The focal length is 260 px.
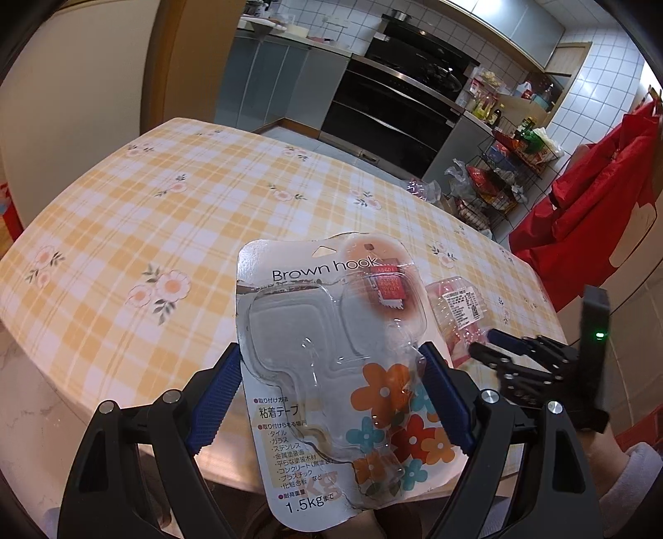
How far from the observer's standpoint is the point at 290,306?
127 millimetres

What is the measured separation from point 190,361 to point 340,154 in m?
1.922

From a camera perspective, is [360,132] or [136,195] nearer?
[136,195]

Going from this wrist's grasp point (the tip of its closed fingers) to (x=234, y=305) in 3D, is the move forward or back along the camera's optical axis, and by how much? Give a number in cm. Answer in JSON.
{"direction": "forward", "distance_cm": 11.2}

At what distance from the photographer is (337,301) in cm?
12.8

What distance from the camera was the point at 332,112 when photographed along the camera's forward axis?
5.467ft

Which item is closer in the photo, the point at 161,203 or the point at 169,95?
the point at 161,203

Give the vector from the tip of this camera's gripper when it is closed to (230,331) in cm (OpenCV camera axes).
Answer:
(-9.3, 1.8, 9.4)

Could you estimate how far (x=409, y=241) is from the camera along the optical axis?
0.429 meters

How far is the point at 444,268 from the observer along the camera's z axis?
1.383 feet

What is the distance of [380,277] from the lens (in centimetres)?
13.8

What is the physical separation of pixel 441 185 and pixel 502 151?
0.520m

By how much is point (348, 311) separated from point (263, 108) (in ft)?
5.568

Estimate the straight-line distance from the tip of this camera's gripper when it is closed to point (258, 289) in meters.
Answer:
0.046

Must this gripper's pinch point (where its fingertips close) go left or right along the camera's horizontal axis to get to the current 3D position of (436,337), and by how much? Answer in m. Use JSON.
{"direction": "right", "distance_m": 0.058}

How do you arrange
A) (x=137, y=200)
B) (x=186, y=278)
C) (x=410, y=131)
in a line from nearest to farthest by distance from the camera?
(x=186, y=278)
(x=137, y=200)
(x=410, y=131)

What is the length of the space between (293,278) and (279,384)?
5.5 centimetres

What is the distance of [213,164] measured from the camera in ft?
1.245

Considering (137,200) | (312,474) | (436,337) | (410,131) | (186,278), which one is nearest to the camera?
(312,474)

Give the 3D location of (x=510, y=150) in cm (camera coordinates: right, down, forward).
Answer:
(99.1, -68.3, 101.1)

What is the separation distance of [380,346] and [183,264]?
0.230 metres

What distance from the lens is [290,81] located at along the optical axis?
4.674 feet

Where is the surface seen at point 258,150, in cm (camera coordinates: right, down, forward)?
(-14.4, -25.3, 45.8)

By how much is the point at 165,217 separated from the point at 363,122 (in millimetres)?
1839

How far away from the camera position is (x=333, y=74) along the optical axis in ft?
4.708

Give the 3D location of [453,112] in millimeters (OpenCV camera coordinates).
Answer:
(894, -1178, 1415)

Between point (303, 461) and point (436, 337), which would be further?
point (436, 337)
